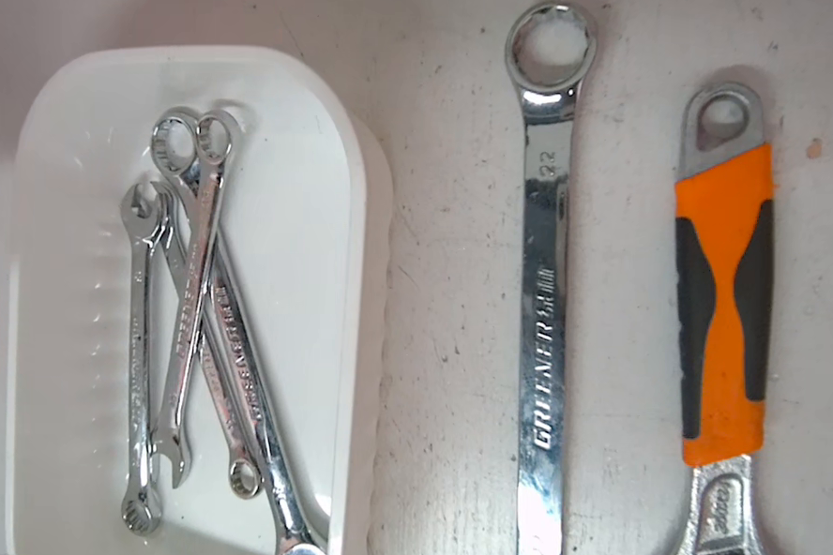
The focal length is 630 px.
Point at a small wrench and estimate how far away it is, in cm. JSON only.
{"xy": [143, 213], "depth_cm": 32.6}
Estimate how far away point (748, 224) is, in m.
0.21
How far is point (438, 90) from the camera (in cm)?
26.3
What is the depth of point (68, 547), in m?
0.31
